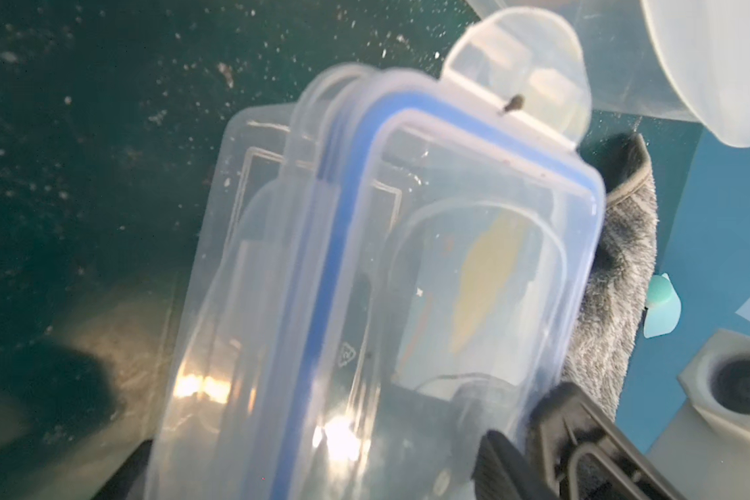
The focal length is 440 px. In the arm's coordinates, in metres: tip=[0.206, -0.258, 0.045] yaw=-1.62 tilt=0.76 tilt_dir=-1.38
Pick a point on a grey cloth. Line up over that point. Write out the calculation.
Grey cloth: at (611, 312)
Spot straight below the gripper: (232, 363)
Error right in the image ≈ 0.248 m
Error up in the image ≈ -0.073 m, after correcting for the viewing angle (in raw pixels, the point is above the landing spot)
Image right, in the arm's axes = (cos(yaw), sin(yaw)) = (cos(-1.62), sin(-1.62)) = (-0.049, -0.999)
Image up, in the arm's axes = (-sin(yaw), cos(yaw)) = (0.999, -0.049)
Move = error right × image right + error up × image up = 0.248 × (-0.049, -0.999) + (-0.073) × (0.999, -0.049) = (-0.085, -0.244) m
New position = tip + move = (0.206, -0.258) + (-0.085, -0.244) = (0.121, -0.502) m
Length of the move = √((-0.085)² + (-0.244)²) = 0.258 m
Already lined up (within 0.02 m)? 0.258 ≥ 0.02, so no
